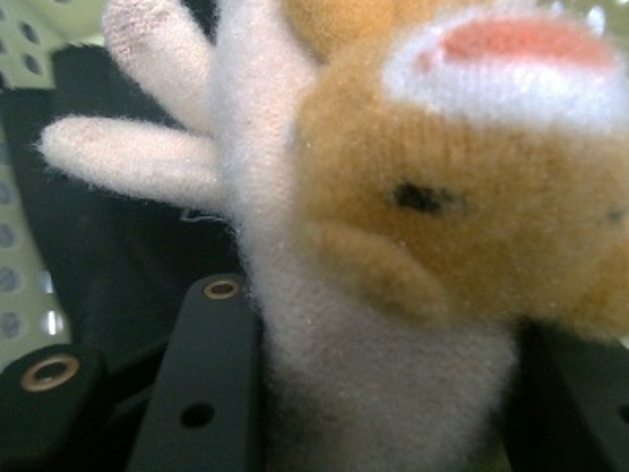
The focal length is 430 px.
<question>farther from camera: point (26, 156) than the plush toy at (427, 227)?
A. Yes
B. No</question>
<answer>A. Yes</answer>
